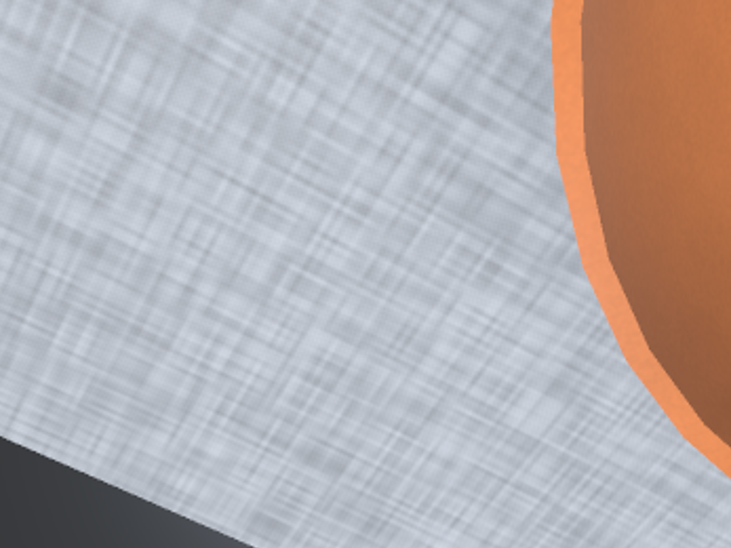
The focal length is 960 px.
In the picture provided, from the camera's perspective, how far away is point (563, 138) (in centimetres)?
10.2

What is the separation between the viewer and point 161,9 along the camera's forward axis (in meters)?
0.143

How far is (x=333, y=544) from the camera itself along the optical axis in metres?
0.187

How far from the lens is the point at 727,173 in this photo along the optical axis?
136 mm

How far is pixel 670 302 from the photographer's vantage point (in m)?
0.122

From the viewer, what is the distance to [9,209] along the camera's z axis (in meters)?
0.157
